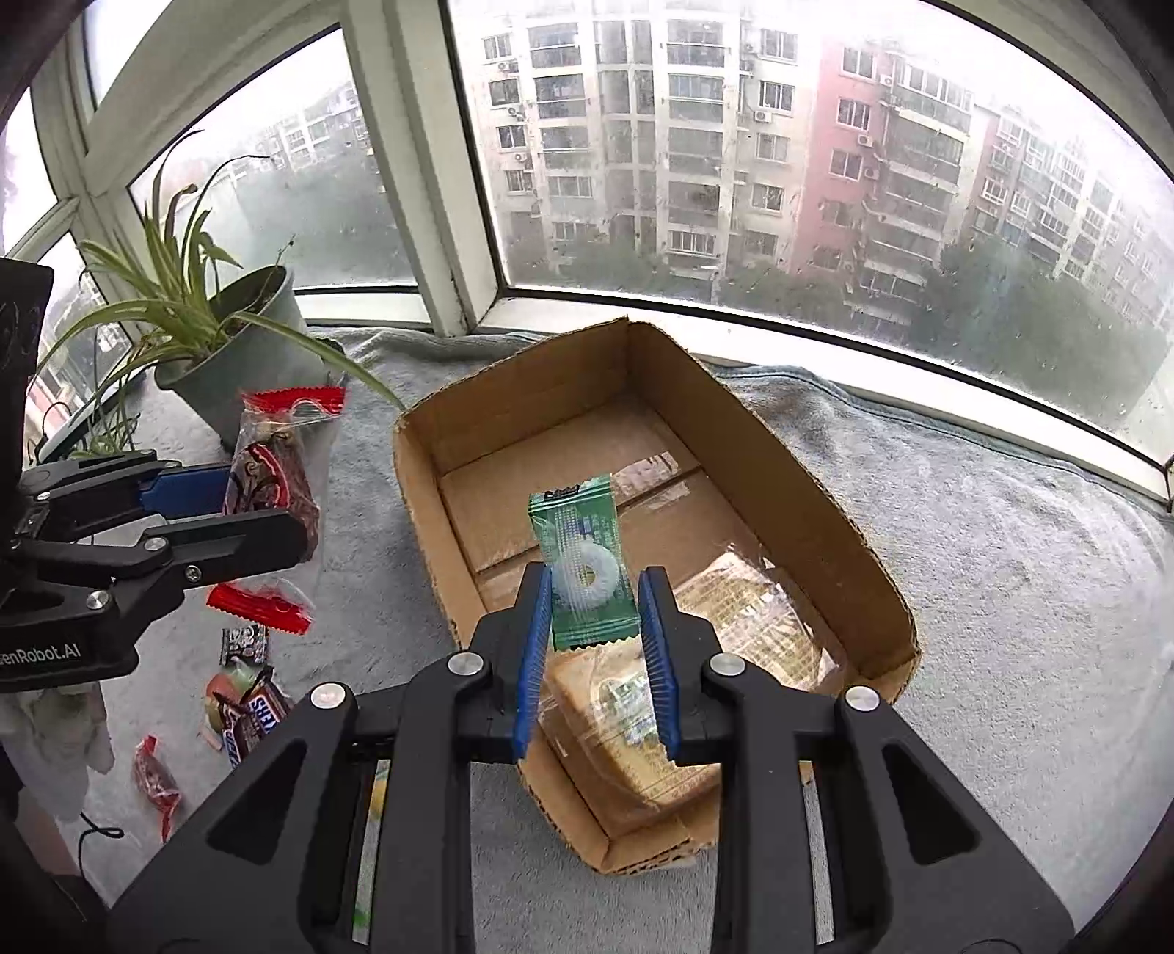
Let's figure out how wide the green mint packet is.
The green mint packet is roughly 1.9 centimetres across.
Which has the larger depth value, the green mint packet or the cardboard box seen at column 613, row 395?
Between the cardboard box seen at column 613, row 395 and the green mint packet, the one that lies farther from the camera is the cardboard box.
Okay, and how long is the green mint packet?
From one end to the other, the green mint packet is roughly 4.4 centimetres.
